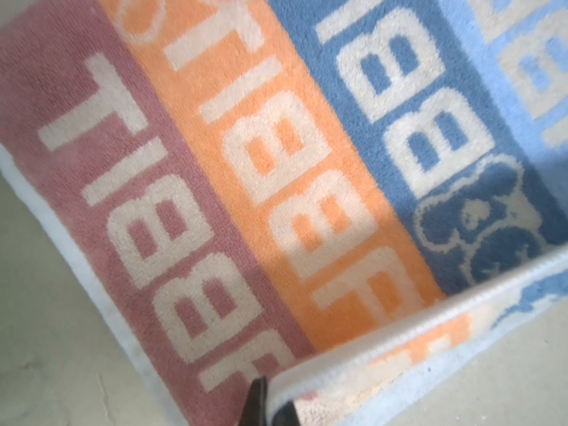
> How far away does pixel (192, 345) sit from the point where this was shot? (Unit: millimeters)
Depth: 126 mm.
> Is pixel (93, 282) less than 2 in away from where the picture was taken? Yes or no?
No.
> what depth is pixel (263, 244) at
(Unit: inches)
Depth: 4.9 in.
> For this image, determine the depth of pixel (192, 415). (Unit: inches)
5.1 in, roughly.
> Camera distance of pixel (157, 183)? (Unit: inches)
Close to 4.8 in.
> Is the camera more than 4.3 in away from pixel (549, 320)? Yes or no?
Yes.
